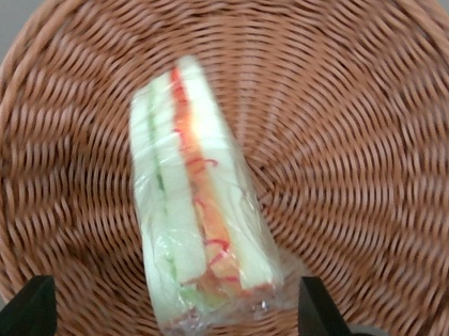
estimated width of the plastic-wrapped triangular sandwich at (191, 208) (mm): 55
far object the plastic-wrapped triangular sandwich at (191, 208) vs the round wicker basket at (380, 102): round wicker basket
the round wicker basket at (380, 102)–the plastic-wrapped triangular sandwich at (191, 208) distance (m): 0.151
